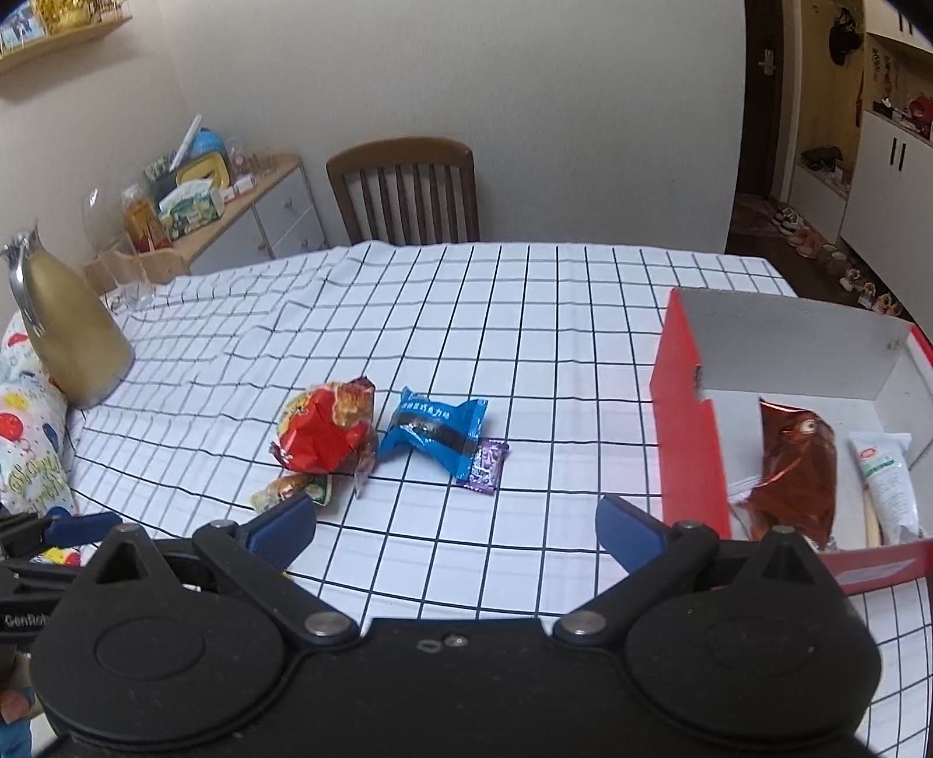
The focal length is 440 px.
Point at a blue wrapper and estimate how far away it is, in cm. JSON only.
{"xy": [434, 432], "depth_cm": 31.7}
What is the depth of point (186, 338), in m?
0.528
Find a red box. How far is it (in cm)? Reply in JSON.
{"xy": [686, 409], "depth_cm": 24.5}
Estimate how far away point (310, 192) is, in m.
1.131
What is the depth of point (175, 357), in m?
0.501
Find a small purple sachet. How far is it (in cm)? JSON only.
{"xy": [484, 460], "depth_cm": 32.2}
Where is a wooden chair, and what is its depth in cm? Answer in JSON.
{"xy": [405, 193], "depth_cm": 110.2}
